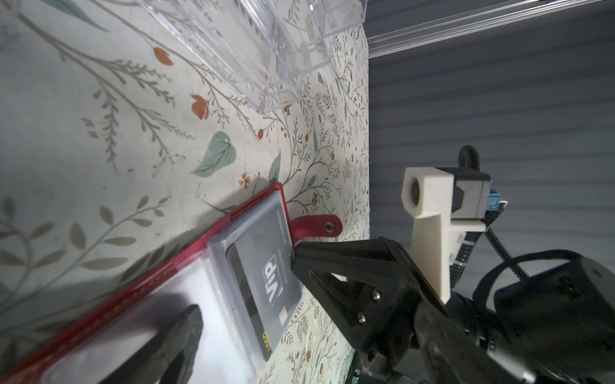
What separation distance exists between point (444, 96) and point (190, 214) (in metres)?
0.699

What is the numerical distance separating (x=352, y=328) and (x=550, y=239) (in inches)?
26.27

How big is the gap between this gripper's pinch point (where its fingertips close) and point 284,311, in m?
0.070

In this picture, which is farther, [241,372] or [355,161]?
[355,161]

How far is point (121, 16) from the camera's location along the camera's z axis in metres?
0.082

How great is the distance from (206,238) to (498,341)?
20.8 cm

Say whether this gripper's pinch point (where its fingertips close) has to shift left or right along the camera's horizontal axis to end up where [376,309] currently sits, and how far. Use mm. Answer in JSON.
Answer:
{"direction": "right", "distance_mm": 48}

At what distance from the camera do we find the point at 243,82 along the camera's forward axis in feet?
0.466

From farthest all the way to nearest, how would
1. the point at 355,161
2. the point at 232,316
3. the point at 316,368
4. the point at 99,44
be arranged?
the point at 355,161, the point at 316,368, the point at 232,316, the point at 99,44

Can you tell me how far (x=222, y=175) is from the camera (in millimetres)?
128

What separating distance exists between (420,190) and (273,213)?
9.7 centimetres

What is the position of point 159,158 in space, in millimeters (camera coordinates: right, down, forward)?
(-65, -14, 95)

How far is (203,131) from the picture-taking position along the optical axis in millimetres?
115

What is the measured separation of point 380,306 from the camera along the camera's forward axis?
150mm

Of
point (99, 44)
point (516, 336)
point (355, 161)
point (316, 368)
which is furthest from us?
point (355, 161)

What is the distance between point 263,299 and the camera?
13.3 cm

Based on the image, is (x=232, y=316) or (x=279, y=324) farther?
(x=279, y=324)

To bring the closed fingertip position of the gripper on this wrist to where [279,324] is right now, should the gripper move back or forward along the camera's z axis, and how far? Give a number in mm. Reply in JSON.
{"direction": "forward", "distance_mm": 55}

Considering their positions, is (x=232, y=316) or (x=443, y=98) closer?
(x=232, y=316)

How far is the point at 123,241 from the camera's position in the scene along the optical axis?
0.083 m

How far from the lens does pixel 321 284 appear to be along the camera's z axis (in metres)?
0.173

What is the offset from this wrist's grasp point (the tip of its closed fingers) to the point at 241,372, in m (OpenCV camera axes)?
(-0.038, 0.048, 0.030)

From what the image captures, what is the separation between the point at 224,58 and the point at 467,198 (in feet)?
0.542

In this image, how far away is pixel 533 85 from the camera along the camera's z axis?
1.695ft

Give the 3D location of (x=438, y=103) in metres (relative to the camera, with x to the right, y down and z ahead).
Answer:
(0.362, -0.229, 0.598)

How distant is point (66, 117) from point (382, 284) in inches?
6.75

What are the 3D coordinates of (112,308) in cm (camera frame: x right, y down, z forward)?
(-7.0, 3.9, 7.7)
